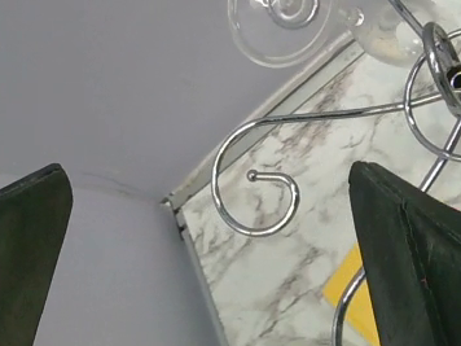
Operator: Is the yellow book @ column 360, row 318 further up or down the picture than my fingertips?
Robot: down
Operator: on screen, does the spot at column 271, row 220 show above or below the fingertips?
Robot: below
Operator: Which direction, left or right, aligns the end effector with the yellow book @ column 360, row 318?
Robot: right
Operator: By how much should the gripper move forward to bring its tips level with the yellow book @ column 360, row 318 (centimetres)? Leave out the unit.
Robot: 8.4
